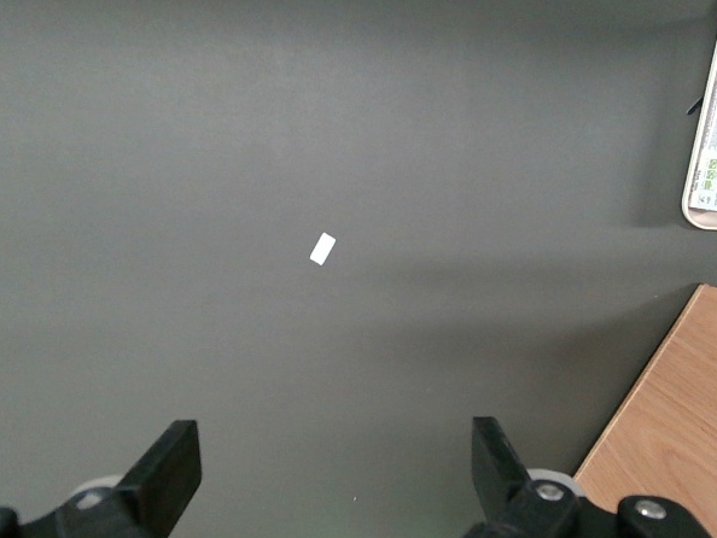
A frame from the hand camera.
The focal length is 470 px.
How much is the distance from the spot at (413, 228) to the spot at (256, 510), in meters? Somewhere around 0.464m.
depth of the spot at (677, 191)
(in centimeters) Somewhere near 53.6cm.
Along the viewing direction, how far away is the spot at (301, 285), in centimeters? 57.8cm or so.
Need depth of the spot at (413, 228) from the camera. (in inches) Its depth is about 22.0in.
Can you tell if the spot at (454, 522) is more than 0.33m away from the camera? Yes
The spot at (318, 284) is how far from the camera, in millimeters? Roughly 577mm.
